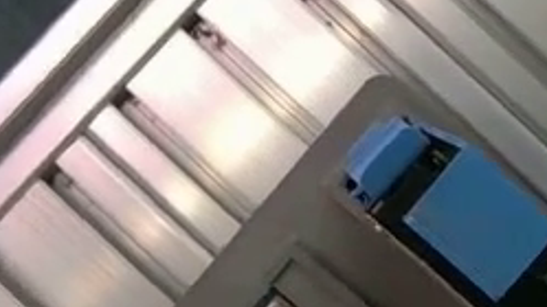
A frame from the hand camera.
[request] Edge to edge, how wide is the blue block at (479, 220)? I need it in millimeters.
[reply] 26mm
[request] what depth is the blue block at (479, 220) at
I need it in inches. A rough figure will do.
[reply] 7in
